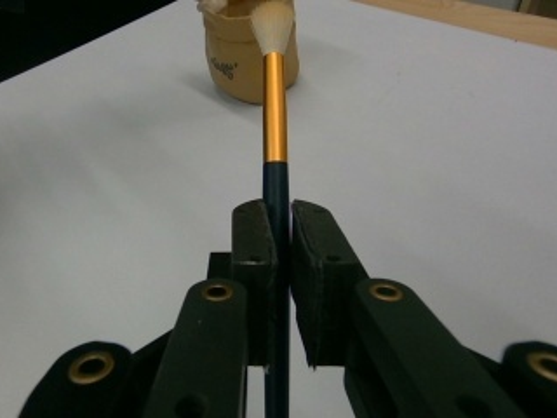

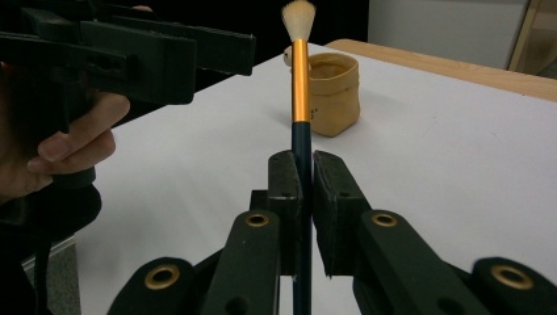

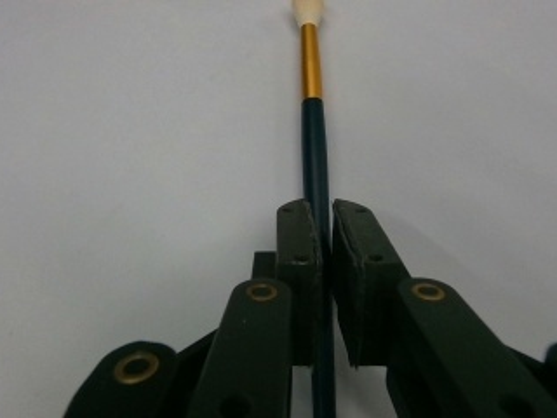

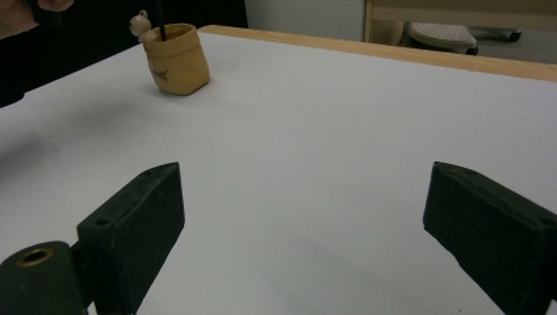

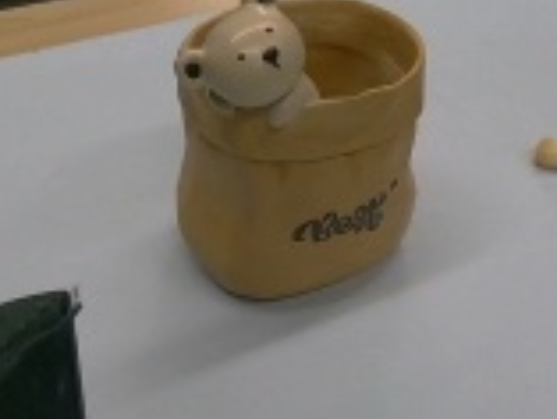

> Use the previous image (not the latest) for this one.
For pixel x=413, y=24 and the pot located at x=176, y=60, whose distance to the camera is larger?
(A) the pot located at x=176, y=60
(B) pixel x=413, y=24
B
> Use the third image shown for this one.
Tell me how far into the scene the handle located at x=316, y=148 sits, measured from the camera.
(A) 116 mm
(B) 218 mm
A
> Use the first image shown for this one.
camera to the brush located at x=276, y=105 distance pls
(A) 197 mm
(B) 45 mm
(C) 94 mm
C
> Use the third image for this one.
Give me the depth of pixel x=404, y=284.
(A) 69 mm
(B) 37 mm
A
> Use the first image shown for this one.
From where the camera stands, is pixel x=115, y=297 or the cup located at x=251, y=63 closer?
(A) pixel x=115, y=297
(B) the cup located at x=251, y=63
A
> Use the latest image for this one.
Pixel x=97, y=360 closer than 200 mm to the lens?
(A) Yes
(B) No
B
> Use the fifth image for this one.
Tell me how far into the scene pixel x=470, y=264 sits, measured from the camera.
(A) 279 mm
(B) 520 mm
A
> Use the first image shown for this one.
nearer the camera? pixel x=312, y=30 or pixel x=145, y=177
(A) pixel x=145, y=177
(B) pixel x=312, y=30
A
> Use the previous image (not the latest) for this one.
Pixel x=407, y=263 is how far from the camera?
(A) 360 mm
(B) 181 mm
B
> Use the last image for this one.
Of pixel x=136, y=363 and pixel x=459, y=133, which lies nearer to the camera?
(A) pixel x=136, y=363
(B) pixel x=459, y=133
A
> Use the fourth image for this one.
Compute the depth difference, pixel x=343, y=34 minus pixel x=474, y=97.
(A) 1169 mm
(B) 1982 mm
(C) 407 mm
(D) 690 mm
A
